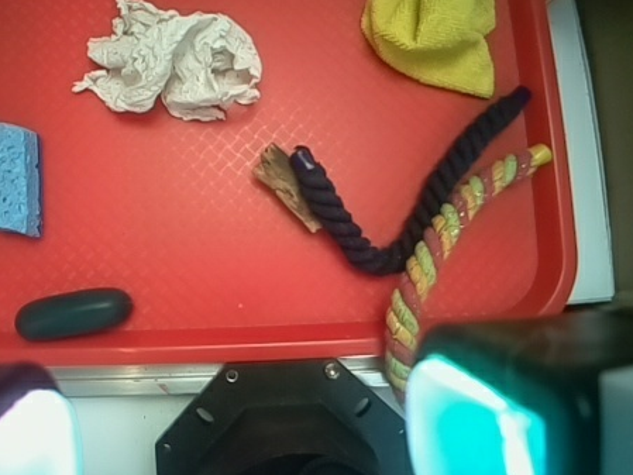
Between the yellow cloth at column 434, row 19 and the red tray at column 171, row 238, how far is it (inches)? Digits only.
8.4
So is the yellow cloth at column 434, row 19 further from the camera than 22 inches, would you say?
no
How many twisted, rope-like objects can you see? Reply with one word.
Two
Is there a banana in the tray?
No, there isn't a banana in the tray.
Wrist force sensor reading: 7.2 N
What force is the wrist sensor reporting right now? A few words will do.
7.2 N
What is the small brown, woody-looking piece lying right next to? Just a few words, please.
The dark twisted rope
